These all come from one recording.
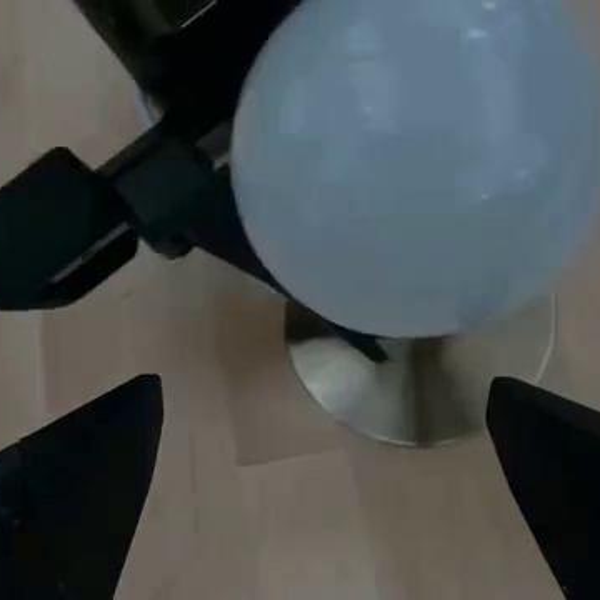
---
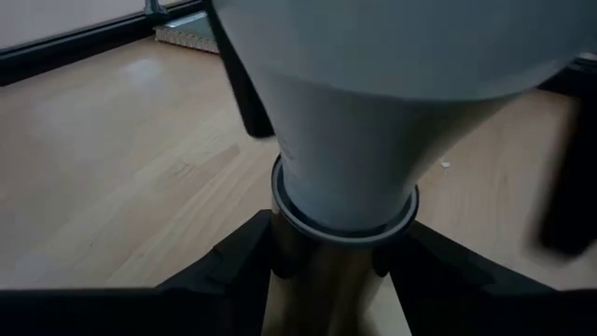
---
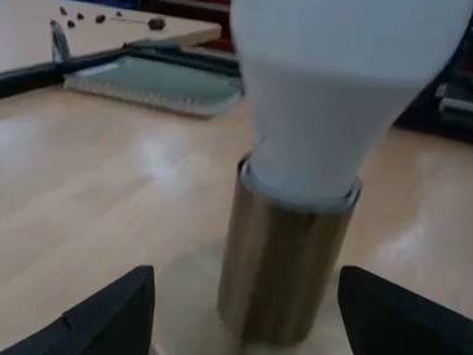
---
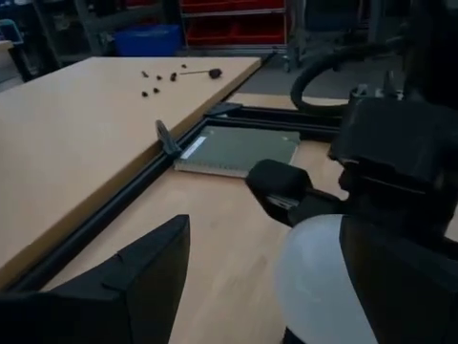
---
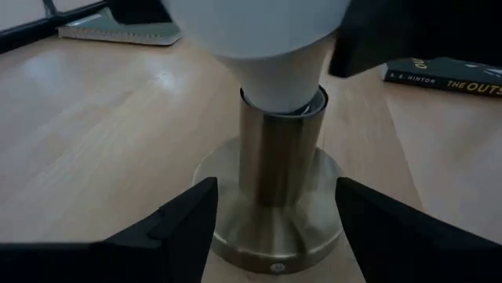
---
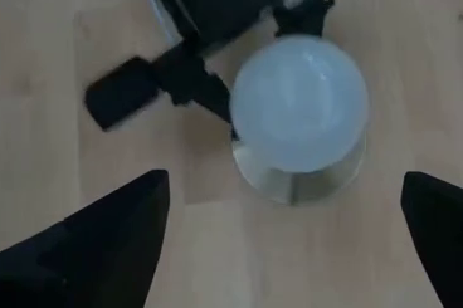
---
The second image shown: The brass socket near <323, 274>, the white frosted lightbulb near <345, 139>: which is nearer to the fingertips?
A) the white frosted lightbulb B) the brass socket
B)
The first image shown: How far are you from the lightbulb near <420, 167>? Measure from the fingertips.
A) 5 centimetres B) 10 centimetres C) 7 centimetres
A)
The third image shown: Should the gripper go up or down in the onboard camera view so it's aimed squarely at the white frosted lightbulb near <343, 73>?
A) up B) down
A)
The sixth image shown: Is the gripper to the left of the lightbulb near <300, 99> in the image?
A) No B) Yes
B)
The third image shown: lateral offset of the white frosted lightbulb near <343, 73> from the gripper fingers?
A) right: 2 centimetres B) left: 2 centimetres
A)
